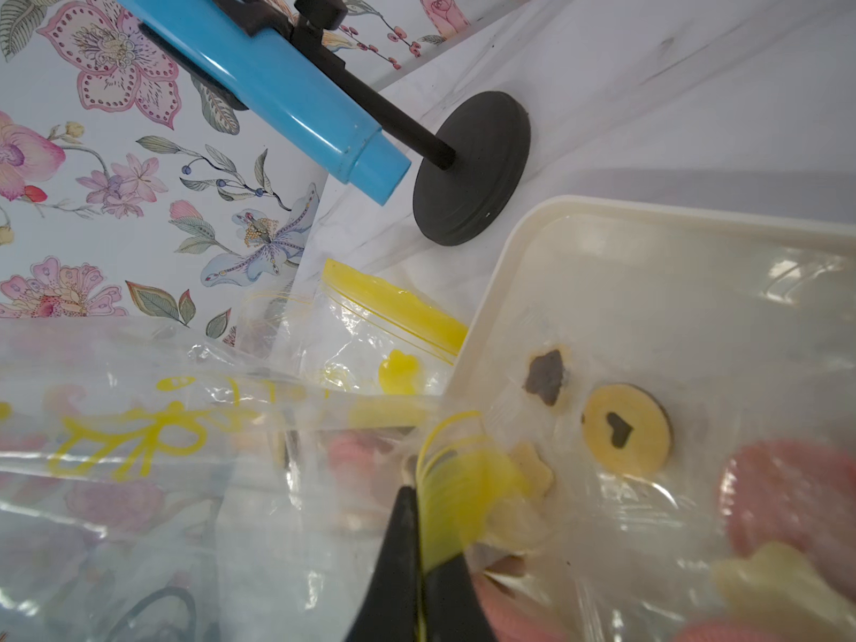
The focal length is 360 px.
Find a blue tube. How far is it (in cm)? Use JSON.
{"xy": [259, 68], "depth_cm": 14.3}
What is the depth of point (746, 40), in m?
0.15
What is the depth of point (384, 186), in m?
0.17
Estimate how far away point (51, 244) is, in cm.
48.7
